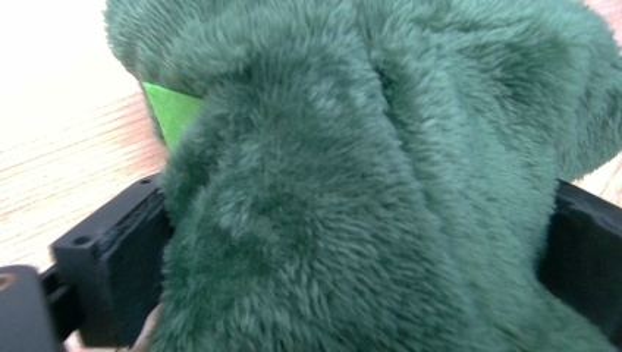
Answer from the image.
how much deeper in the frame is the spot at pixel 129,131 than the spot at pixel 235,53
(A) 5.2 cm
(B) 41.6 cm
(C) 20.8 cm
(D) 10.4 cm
A
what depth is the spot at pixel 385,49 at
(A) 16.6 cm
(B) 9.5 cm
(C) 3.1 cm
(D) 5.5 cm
D
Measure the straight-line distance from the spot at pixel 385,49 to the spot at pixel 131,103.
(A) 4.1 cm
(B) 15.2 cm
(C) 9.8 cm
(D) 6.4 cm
C
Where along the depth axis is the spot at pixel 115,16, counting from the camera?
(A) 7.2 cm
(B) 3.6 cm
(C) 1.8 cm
A
